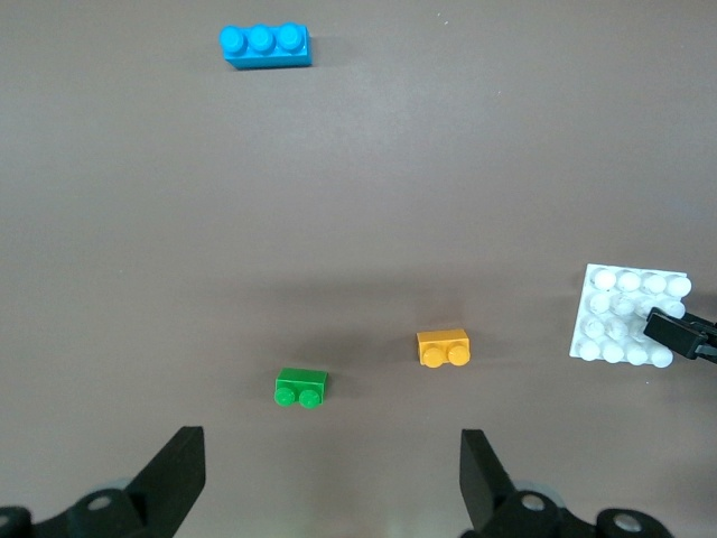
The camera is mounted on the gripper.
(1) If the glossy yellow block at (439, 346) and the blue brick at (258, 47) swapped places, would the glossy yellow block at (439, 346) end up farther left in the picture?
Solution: yes
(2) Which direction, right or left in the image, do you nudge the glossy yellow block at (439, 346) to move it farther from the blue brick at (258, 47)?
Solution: right
